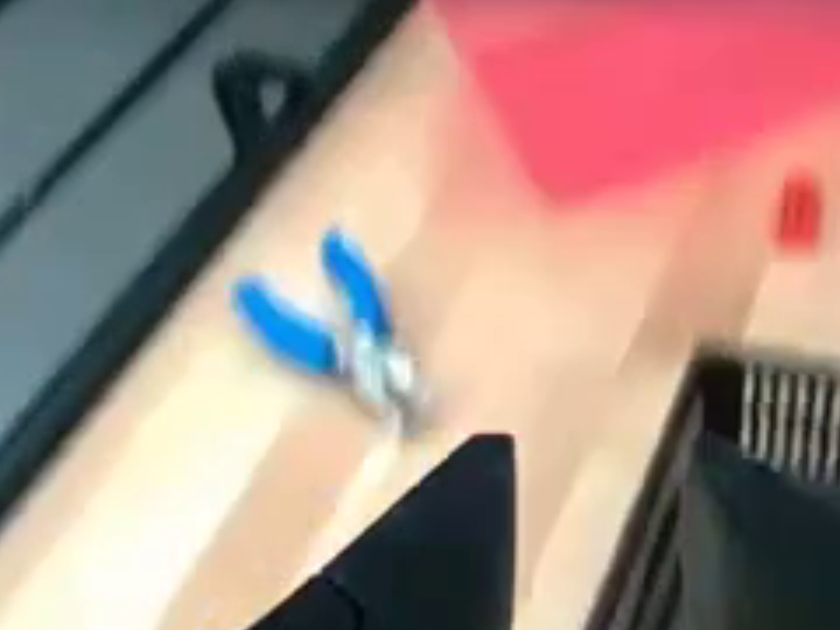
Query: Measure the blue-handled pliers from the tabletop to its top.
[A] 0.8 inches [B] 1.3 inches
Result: [A]
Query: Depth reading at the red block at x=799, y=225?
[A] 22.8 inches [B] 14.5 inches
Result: [A]
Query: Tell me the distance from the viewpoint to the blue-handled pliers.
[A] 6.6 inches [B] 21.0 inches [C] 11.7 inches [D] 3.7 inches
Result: [B]
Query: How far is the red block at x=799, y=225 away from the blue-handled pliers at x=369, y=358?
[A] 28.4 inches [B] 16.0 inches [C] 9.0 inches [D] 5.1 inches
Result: [C]
